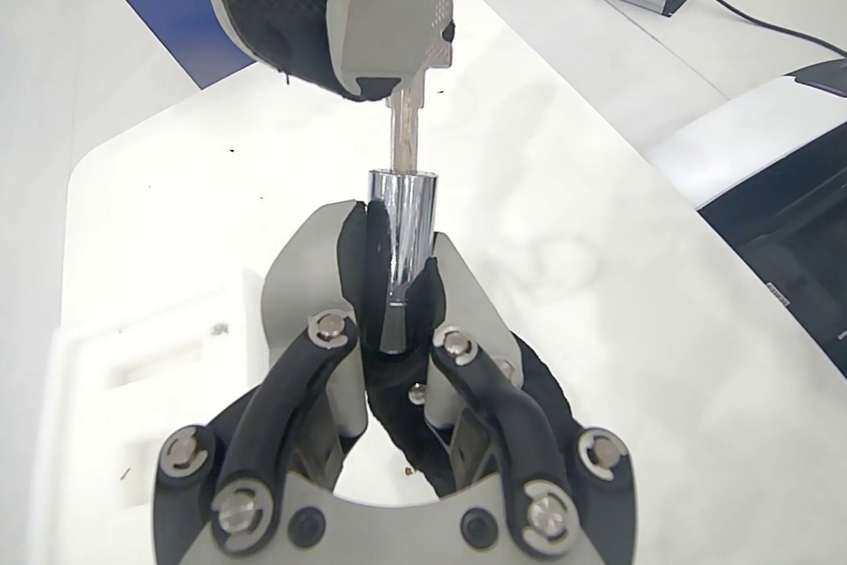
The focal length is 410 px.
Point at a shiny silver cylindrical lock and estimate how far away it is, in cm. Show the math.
Location: (408, 198)
Endpoints: (403, 173), (403, 350)
Size in pixels = 350 − 173 = 177 px
Real size ≈ 4.6 cm
Distance = focal length × real size / size in pixels = 410 × 4.6 / 177 = 10.7 cm
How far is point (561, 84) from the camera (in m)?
0.41
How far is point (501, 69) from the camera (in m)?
0.44
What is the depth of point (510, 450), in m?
0.07
